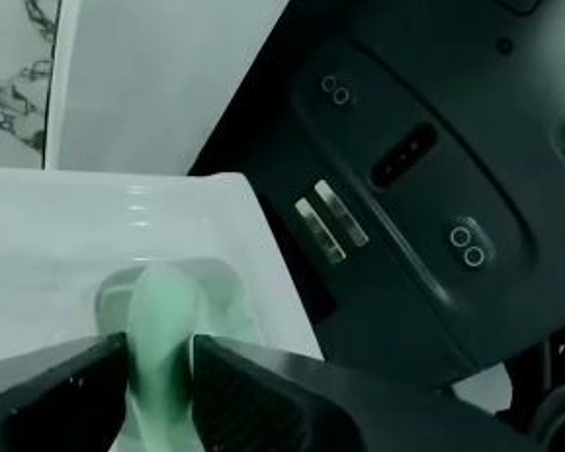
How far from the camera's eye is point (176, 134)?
40.8 centimetres

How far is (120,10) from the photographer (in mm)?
212

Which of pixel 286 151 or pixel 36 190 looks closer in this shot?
pixel 36 190

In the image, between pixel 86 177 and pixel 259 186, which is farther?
pixel 259 186

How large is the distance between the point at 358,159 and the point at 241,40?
0.20 metres

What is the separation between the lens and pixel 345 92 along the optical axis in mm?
359

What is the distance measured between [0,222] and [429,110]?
0.38 m

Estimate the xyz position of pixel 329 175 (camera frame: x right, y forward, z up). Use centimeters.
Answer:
(6.1, 39.4, 6.4)

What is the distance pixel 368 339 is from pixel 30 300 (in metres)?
0.40

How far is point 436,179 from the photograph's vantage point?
1.058ft

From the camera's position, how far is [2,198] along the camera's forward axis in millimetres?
104

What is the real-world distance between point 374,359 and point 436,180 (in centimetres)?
23.8

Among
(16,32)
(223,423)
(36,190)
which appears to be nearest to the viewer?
(223,423)

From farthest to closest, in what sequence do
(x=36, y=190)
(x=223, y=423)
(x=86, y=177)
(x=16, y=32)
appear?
(x=16, y=32) > (x=86, y=177) > (x=36, y=190) > (x=223, y=423)

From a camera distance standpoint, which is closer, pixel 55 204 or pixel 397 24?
pixel 55 204

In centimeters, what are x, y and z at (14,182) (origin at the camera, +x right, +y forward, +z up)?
(-13.6, 11.0, 2.1)

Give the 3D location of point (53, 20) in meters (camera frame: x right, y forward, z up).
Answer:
(-0.300, 0.272, 0.299)

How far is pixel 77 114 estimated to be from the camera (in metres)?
0.28

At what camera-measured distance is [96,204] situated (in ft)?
0.46

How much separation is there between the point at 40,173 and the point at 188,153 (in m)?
0.35

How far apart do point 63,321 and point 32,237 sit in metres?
0.05

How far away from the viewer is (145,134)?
0.37m

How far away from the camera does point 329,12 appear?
13.54 inches
